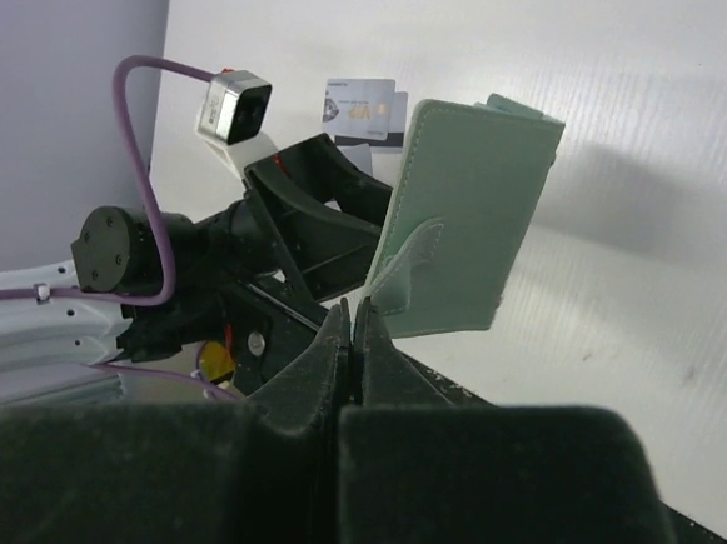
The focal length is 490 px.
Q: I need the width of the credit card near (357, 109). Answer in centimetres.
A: 5.3
